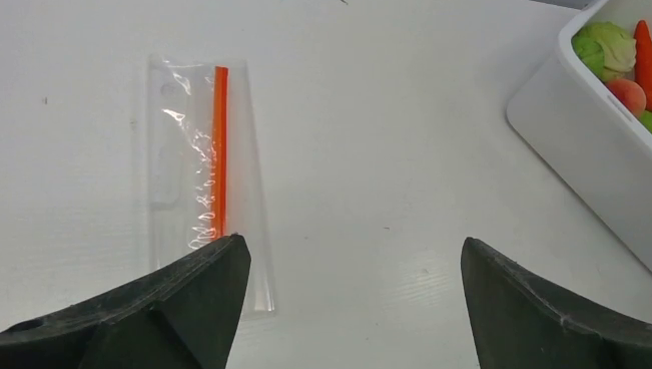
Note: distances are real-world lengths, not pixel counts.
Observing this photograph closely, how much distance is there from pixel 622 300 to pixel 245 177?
0.498 m

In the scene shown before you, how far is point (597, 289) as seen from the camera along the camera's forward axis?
1.705 ft

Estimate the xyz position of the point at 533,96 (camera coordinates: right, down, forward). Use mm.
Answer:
(267, -113, 538)

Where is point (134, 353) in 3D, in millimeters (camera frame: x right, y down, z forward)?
(-36, 32, 85)

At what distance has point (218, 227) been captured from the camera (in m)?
0.410

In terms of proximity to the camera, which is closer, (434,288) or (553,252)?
(434,288)

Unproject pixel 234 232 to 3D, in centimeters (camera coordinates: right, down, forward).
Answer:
(-8.4, 4.5, 41.5)

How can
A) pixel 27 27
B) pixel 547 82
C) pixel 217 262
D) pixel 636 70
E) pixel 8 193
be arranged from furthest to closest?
pixel 636 70 > pixel 547 82 > pixel 27 27 > pixel 8 193 > pixel 217 262

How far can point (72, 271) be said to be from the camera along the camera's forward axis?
36.3 cm

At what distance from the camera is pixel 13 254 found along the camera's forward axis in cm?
35.6

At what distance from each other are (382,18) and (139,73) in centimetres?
32.6

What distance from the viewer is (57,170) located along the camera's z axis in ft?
1.287

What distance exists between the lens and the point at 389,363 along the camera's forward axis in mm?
404

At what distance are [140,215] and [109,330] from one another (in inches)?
13.49

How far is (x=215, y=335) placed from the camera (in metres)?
0.127

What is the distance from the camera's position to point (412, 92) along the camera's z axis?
564 mm

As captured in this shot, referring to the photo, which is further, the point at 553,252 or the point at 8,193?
the point at 553,252

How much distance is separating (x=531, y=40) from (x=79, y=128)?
66.1 centimetres

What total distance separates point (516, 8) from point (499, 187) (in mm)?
373

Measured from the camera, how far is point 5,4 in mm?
444

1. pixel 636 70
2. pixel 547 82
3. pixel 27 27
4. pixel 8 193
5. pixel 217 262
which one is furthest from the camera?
pixel 636 70

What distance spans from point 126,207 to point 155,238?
38mm

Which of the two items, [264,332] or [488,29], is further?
[488,29]
